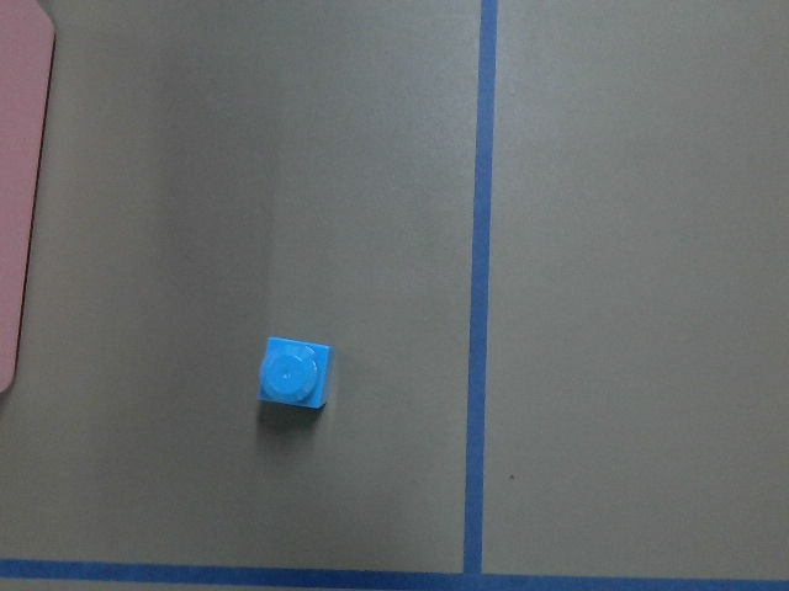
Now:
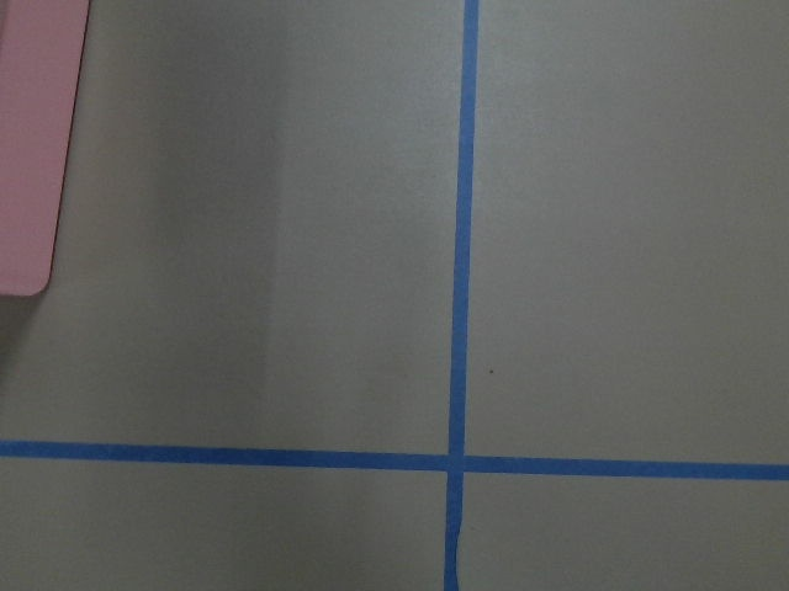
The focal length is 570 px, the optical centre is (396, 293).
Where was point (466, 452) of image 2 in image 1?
[484, 570]
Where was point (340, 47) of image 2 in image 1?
[337, 100]
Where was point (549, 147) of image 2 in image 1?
[577, 212]
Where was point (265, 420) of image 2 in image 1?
[256, 534]
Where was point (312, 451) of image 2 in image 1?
[309, 569]
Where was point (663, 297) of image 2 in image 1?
[711, 387]
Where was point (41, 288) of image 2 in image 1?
[5, 387]
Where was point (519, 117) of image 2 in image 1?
[543, 178]
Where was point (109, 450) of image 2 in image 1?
[83, 567]
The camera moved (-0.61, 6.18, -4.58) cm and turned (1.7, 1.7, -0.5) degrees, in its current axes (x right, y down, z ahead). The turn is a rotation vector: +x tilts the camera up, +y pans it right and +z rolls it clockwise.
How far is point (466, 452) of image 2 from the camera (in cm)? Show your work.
Same point in image 1: (484, 570)
Lens distortion: small
With the camera's turn undone = (484, 570) rotated by (-1.7, -1.7, 0.5) degrees = (465, 591)
Shift in y = 591 - 452 = 139 px
Pixels from centre = 591 - 293 = 298 px
Depth = (focal length * move down - pixels from centre * move ahead) / shift = (570 * 6.18 - 298 * (-4.58)) / 139 = (3522.6 - (-1364.84)) / 139 = 4887.44 / 139 = 35.2 cm
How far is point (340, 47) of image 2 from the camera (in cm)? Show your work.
Same point in image 1: (337, 100)
Lens distortion: small
With the camera's turn undone = (337, 100) rotated by (-1.7, -1.7, 0.5) degrees = (322, 117)
Shift in y = 117 - 47 = 70 px
Pixels from centre = 117 - 293 = -176 px
Depth = (focal length * move down - pixels from centre * move ahead) / shift = (570 * 6.18 - (-176) * (-4.58)) / 70 = (3522.6 - 806.08) / 70 = 2716.52 / 70 = 38.8 cm
